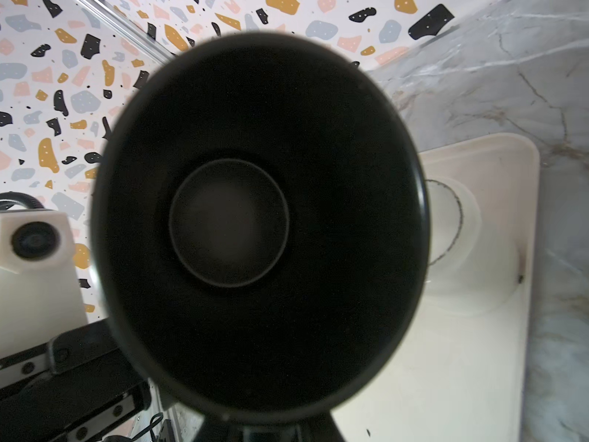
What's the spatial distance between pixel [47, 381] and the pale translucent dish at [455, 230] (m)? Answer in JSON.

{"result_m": 0.251}

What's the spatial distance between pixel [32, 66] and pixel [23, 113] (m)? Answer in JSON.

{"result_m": 0.105}

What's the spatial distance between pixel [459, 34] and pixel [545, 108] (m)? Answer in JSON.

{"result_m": 0.172}

